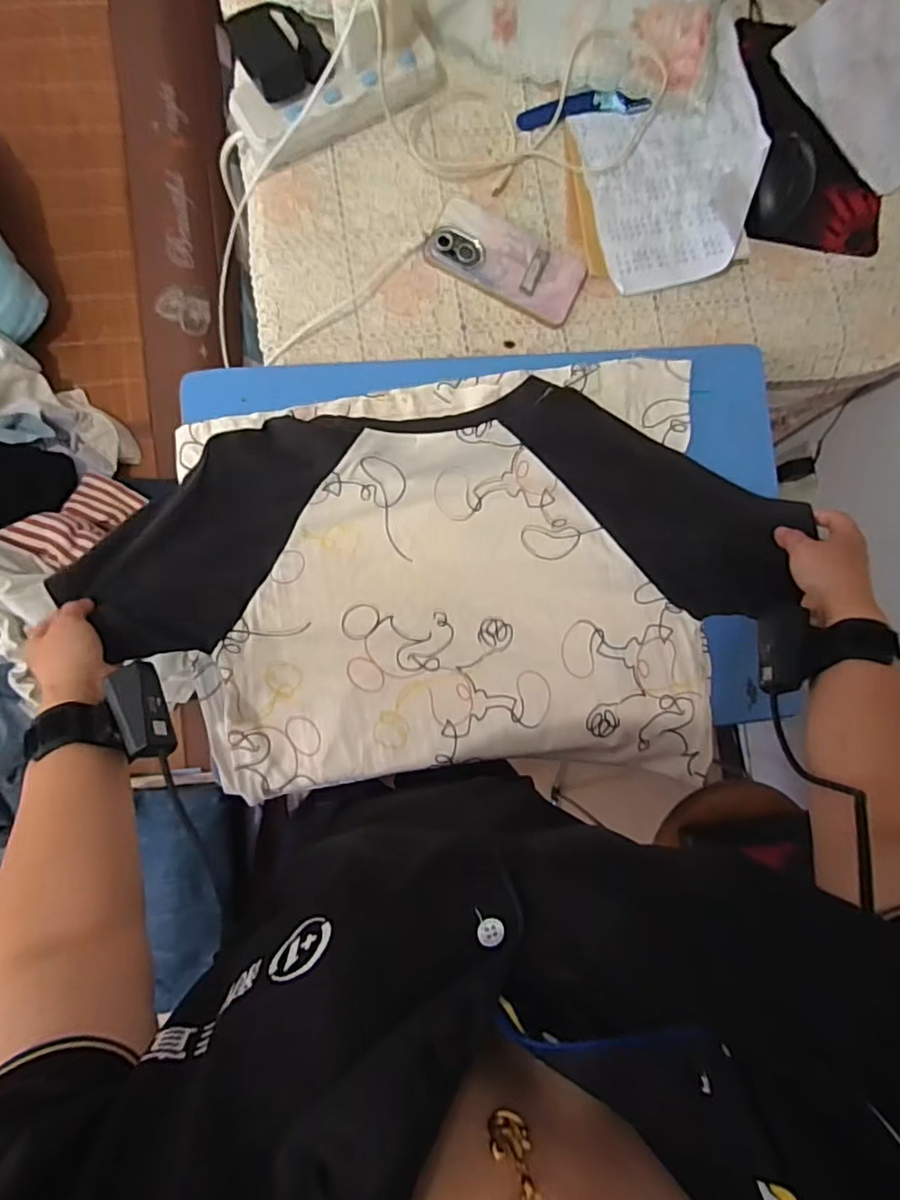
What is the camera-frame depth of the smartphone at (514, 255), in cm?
61.9
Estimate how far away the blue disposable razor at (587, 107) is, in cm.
63.7
